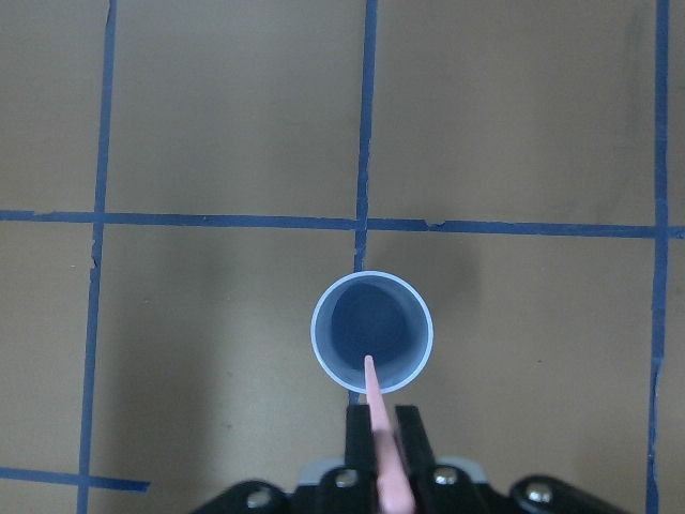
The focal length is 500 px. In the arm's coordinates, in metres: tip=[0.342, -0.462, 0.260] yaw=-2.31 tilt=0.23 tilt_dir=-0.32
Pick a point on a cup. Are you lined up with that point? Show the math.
Cup: at (371, 315)
Where the gripper would land: (390, 364)
Error right in the image ~ -0.015 m
Error up in the image ~ 0.035 m
Image right, in the arm's axes = (cos(yaw), sin(yaw)) = (cos(-2.31), sin(-2.31)) = (-0.674, -0.739)
Image up, in the arm's axes = (-sin(yaw), cos(yaw)) = (0.739, -0.674)
Move = error right * image right + error up * image up = -0.015 * (-0.674, -0.739) + 0.035 * (0.739, -0.674) = (0.036, -0.013) m
Target = tip + move = (0.342, -0.462) + (0.036, -0.013) = (0.378, -0.475) m
Length of the move = sqrt(0.036**2 + (-0.013)**2) = 0.038 m
Lined up (within 0.02 m)? 0.038 >= 0.02, so no
